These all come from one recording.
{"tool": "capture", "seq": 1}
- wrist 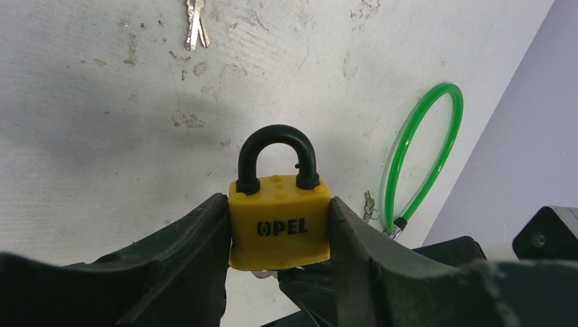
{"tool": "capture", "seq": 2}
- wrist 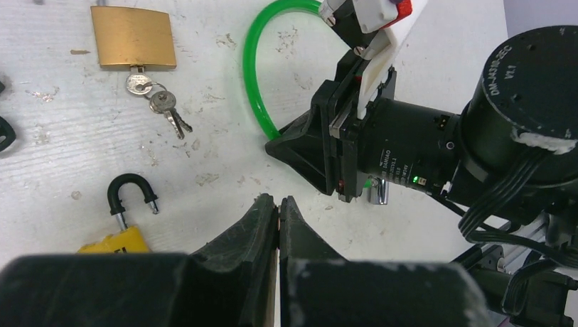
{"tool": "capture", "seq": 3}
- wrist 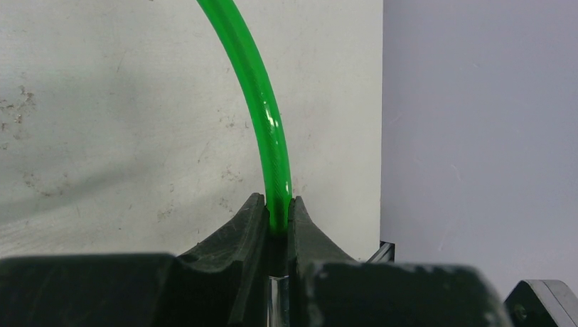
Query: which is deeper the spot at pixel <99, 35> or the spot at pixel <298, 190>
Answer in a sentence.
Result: The spot at pixel <298, 190> lies farther out.
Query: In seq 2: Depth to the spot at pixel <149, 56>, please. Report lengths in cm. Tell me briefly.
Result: About 24.9 cm from the camera.
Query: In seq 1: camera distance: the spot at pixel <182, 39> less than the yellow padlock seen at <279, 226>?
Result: no
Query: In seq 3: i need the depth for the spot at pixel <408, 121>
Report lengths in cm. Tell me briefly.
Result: Approximately 58.6 cm.
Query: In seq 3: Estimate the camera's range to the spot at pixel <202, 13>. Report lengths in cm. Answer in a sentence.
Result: I'd estimate 26.8 cm.
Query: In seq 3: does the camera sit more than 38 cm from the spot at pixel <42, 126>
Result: no
